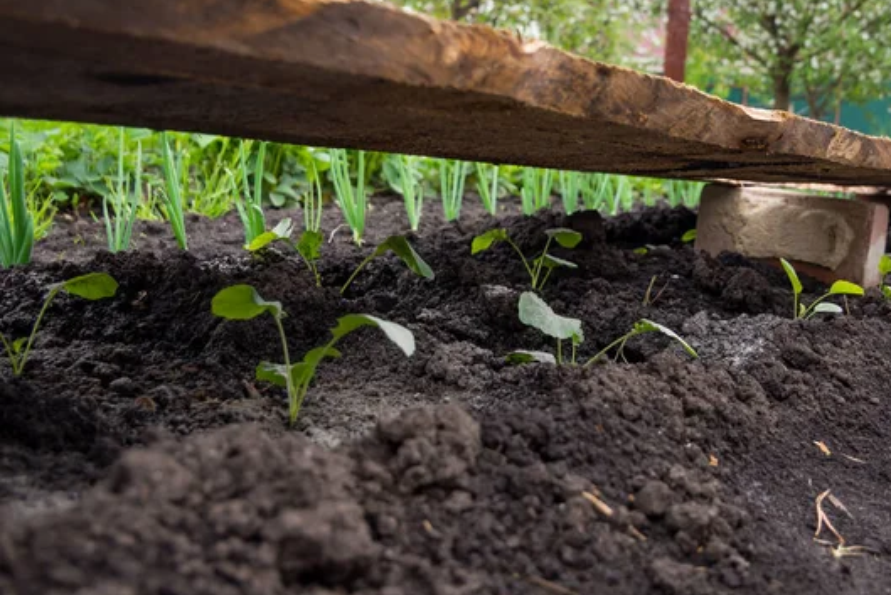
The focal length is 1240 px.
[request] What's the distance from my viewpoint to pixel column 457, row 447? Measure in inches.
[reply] 27in
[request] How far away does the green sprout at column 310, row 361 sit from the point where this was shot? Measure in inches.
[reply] 29in
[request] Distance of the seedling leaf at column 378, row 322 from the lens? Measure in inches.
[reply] 28in
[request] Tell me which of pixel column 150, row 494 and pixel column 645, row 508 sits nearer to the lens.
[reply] pixel column 150, row 494
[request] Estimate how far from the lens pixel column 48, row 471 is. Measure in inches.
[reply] 27in
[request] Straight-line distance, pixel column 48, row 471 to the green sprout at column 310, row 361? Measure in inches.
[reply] 6in
